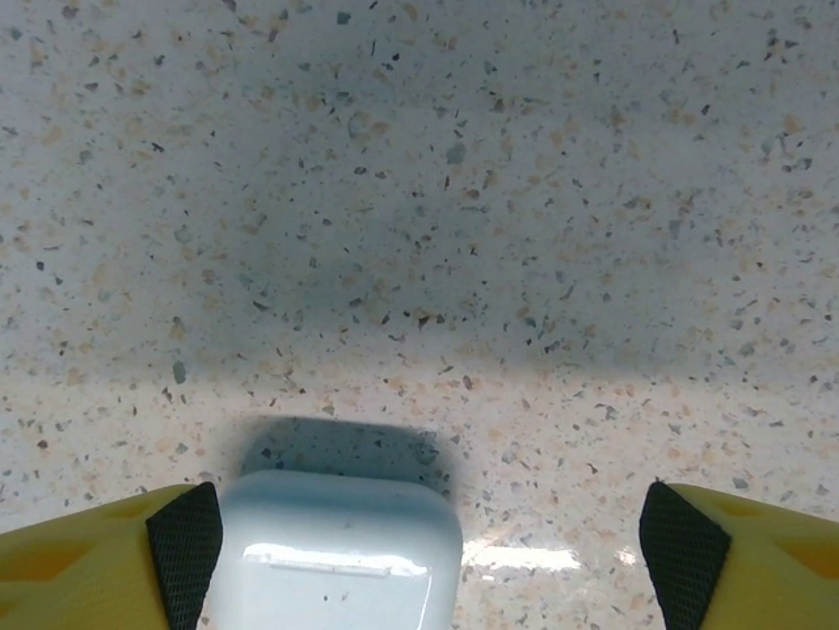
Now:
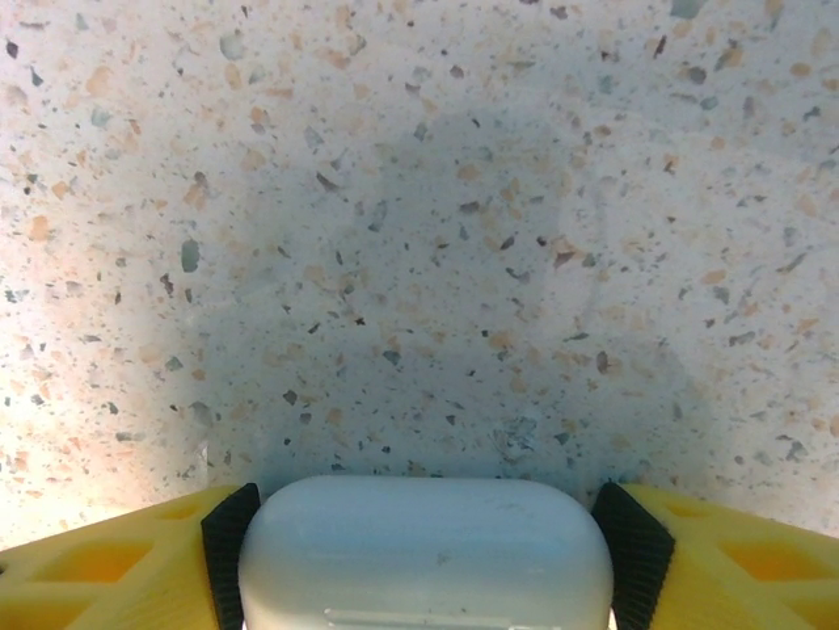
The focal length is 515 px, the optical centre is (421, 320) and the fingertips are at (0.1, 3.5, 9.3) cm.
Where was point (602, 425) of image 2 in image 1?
[479, 425]
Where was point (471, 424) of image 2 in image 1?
[392, 444]
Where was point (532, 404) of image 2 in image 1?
[430, 421]
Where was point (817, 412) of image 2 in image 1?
[615, 385]
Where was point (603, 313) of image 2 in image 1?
[459, 350]
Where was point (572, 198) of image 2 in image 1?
[418, 283]
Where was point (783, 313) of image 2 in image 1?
[572, 325]
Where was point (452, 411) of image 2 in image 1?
[378, 437]
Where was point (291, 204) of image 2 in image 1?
[240, 324]
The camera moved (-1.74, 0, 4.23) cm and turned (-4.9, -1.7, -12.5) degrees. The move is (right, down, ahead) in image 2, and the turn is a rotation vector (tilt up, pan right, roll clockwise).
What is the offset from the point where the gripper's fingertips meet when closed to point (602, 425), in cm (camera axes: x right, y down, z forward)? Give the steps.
In image 1: (479, 425)
Lens distortion: small
With the camera's turn undone = (479, 425) rotated by (4.9, 1.7, 12.5) degrees = (474, 392)
Disparity in x = 474 − 602 = -128 px
Pixels from centre = 474 − 421 = 53 px
Depth = (focal length × move right − pixels from centre × move ahead) / disparity = (515 × (-1.74) − 53 × 4.23) / (-128) = (-896.1 − 224.19) / (-128) = -1120.29 / (-128) = 8.8 cm
Right of the camera = (x − centre x) × depth / focal length = (602 − 421) × 8.8 / 515 = 3.1 cm
Down from the camera = (y − centre y) × depth / focal length = (425 − 320) × 8.8 / 515 = 1.8 cm
From the fingertips = (right, down, depth) − fingertips = (3.1, 1.8, 8.8) − (0.1, 3.5, 9.3) = (3.0, -1.7, -0.5) cm
Between the fingers? maybe
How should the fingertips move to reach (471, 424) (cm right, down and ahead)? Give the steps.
In image 1: (392, 444)
Lens distortion: small
With the camera's turn undone = (392, 444) rotated by (4.9, 1.7, 12.5) degrees = (387, 391)
Disparity in x = 387 − 471 = -84 px
Pixels from centre = 387 − 421 = -34 px
Depth = (focal length × move right − pixels from centre × move ahead) / disparity = (515 × (-1.74) − (-34) × 4.23) / (-84) = (-896.1 − (-143.82)) / (-84) = -752.28 / (-84) = 9.0 cm
Right of the camera = (x − centre x) × depth / focal length = (471 − 421) × 9.0 / 515 = 0.9 cm
Down from the camera = (y − centre y) × depth / focal length = (424 − 320) × 9.0 / 515 = 1.8 cm
From the fingertips = (right, down, depth) − fingertips = (0.9, 1.8, 9.0) − (0.1, 3.5, 9.3) = (0.8, -1.7, -0.3) cm
Between the fingers? maybe
